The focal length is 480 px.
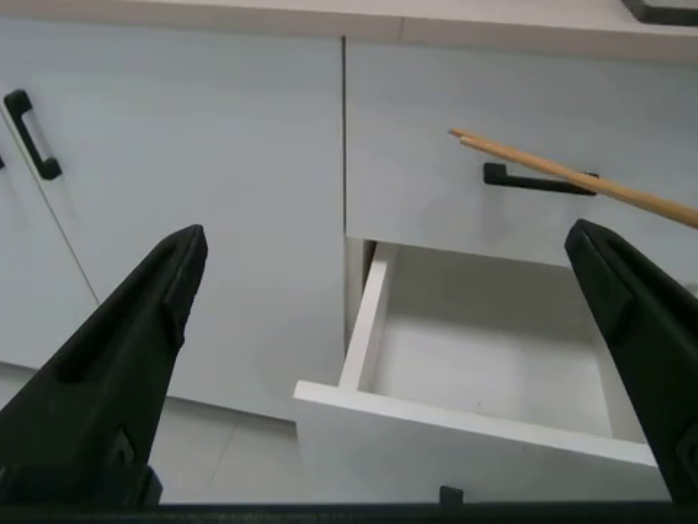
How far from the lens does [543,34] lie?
35.1 cm

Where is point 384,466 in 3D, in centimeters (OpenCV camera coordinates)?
(3.2, 18.5, 42.6)

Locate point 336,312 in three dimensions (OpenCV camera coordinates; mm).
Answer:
(-16, 64, 610)

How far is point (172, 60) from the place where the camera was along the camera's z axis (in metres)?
0.439

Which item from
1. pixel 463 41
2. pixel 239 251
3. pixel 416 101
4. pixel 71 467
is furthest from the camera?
pixel 239 251

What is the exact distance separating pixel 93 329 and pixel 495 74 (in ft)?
1.257

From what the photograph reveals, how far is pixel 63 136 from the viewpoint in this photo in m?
0.523

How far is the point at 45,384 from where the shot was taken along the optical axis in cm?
7.8

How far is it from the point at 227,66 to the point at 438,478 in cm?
41.5

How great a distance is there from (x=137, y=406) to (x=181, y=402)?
0.910m

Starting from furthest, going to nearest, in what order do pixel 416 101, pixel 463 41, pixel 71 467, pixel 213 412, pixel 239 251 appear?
pixel 213 412 → pixel 239 251 → pixel 416 101 → pixel 463 41 → pixel 71 467

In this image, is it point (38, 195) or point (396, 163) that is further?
point (38, 195)

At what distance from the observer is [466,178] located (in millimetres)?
457

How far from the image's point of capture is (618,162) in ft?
1.372

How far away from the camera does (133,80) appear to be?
462 millimetres

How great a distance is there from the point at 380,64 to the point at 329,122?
7.3 cm

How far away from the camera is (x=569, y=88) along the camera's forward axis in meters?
0.386

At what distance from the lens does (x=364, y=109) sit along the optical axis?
0.434m

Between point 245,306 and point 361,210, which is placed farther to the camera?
point 245,306

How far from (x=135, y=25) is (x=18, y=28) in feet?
0.416

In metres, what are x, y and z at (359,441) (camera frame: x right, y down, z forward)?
(0.009, 0.155, 0.408)

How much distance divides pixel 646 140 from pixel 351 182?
0.266m

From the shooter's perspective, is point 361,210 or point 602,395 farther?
point 602,395
